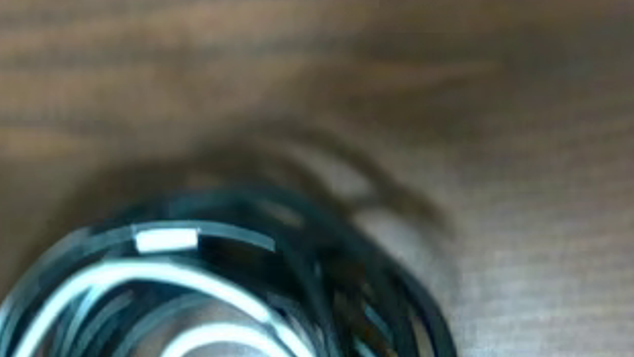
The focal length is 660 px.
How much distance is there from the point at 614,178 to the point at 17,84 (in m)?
0.160

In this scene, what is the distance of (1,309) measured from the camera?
0.179 m

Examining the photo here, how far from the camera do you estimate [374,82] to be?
6.81 inches

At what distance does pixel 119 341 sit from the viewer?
173 mm

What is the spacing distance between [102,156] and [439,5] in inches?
3.83

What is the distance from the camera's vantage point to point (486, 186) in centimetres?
16.9

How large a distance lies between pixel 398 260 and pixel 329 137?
3.6 centimetres

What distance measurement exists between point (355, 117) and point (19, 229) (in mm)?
105

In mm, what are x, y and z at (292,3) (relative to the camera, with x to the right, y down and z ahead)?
(-7, -45, 176)

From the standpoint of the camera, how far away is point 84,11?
18.5 centimetres

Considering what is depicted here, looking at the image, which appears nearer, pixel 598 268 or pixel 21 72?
pixel 598 268

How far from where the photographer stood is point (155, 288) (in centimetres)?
16.6

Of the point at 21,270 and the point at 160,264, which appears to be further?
the point at 21,270

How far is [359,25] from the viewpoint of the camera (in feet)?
0.569

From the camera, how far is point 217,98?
0.179m

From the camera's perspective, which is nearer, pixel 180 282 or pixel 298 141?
pixel 180 282

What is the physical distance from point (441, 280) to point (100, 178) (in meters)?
0.097

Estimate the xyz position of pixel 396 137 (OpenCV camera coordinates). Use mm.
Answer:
(19, -10, 172)

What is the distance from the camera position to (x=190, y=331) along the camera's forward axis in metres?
0.176

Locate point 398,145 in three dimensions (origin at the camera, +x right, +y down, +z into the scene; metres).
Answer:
(0.019, -0.008, 0.172)

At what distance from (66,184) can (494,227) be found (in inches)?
4.60
